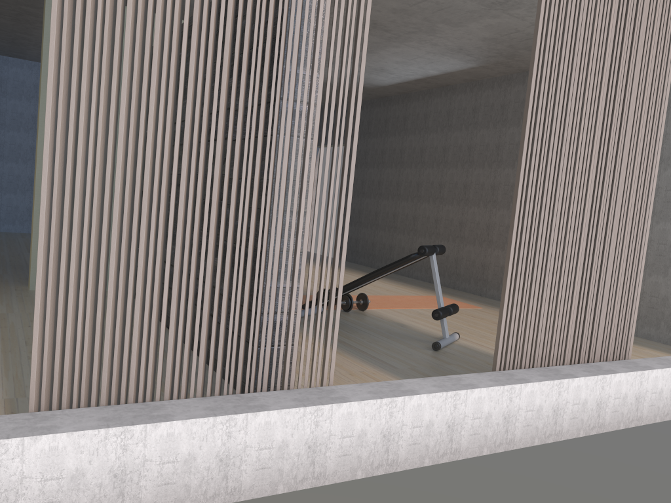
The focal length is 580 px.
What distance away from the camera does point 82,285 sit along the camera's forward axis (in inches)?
72.4

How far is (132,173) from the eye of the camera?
190 cm

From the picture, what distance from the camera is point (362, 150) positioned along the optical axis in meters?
9.88

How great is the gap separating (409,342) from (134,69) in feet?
10.2

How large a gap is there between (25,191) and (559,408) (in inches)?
363

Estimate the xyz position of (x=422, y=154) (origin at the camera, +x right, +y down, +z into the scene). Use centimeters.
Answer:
(127, -141, 850)

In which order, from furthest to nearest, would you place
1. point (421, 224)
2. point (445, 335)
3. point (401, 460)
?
point (421, 224)
point (445, 335)
point (401, 460)

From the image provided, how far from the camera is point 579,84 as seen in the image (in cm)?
290

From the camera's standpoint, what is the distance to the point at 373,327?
484cm

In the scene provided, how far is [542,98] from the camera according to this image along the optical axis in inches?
109

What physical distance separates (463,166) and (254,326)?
18.4ft

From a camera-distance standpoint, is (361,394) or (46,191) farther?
(361,394)

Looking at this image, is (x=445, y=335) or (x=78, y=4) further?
(x=445, y=335)

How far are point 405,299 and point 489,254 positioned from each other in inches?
58.8

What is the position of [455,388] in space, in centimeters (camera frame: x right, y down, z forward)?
(51, 58, 248)

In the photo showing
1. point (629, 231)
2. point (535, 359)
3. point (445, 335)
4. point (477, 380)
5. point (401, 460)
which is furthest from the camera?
point (445, 335)

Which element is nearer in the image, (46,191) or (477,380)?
(46,191)

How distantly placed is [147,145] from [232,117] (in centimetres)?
31

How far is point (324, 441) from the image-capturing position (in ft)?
6.99

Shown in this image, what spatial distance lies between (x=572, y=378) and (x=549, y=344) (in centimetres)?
24

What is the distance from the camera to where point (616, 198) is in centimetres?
317

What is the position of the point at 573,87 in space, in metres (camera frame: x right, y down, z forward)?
(1.18, -0.81, 2.88)

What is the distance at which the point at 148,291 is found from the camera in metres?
1.95
